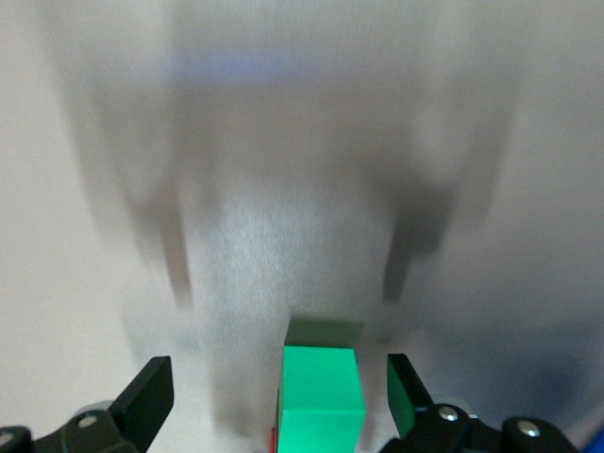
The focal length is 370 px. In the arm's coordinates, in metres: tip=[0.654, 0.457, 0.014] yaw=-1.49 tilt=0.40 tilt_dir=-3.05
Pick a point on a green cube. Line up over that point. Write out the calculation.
Green cube: at (321, 395)
Spot straight below the gripper: (280, 360)
Error right in the picture ≈ 0.018 m
Error up in the picture ≈ -0.004 m
Picture right, in the arm's axes = (cos(yaw), sin(yaw)) = (cos(-1.49), sin(-1.49)) = (0.081, -0.997)
Picture up, in the arm's axes = (-sin(yaw), cos(yaw)) = (0.997, 0.081)
Move = error right × picture right + error up × picture up = 0.018 × (0.081, -0.997) + (-0.004) × (0.997, 0.081) = (-0.003, -0.018) m
New position = tip + move = (0.654, 0.457) + (-0.003, -0.018) = (0.651, 0.439) m
Length of the move = √((-0.003)² + (-0.018)²) = 0.018 m
Lined up before the move (within 0.02 m)? 0.018 < 0.02, so yes
